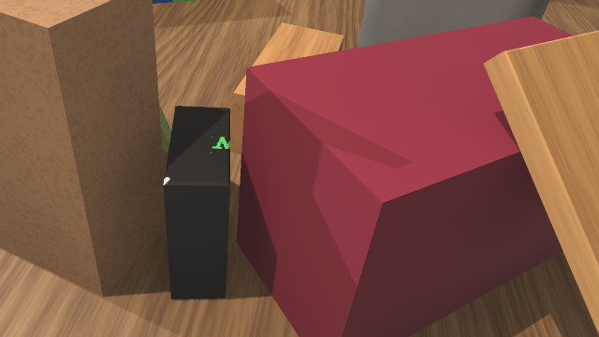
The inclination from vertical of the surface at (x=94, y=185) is 0°.
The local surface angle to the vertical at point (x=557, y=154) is 52°.
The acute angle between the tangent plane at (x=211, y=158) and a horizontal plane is 0°.
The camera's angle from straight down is 51°.
